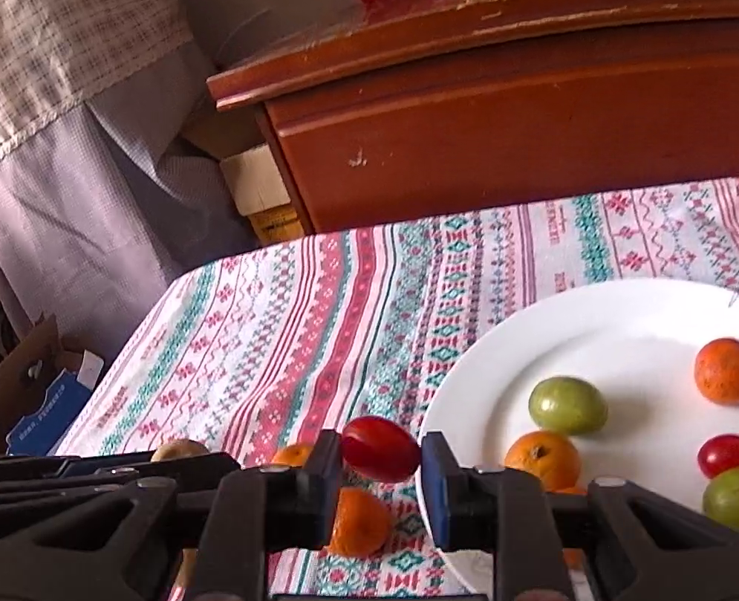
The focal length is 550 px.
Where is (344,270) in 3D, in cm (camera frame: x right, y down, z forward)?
(-1.9, -2.2, 41.7)

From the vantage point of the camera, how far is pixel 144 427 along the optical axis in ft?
1.14

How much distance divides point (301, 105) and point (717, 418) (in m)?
0.34

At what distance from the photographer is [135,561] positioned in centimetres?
6.5

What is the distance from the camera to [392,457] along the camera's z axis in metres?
0.14

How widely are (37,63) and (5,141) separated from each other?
3.88 inches

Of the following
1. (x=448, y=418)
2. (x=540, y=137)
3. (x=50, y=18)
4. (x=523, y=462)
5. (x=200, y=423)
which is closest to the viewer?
(x=523, y=462)

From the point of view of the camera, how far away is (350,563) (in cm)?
22.4

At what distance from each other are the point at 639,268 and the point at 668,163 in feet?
0.30

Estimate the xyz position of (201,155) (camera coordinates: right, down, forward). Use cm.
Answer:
(-19.8, -17.2, 61.9)

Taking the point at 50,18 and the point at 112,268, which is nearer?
the point at 50,18

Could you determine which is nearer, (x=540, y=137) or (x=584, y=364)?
(x=584, y=364)

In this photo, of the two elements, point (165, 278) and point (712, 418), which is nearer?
point (712, 418)

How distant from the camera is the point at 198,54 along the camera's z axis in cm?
66.0

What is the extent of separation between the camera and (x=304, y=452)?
25.7cm

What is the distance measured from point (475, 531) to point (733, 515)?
0.13m

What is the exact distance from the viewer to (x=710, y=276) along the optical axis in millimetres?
288

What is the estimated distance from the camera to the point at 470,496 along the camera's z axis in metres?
0.10

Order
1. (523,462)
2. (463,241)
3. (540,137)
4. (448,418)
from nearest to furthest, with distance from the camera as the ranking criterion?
1. (523,462)
2. (448,418)
3. (540,137)
4. (463,241)

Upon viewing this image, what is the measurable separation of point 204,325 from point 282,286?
71mm

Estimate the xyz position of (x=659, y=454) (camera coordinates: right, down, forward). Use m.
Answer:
(0.126, 0.066, 0.211)

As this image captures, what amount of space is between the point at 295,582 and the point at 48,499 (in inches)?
5.68

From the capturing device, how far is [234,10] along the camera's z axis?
75.9 centimetres
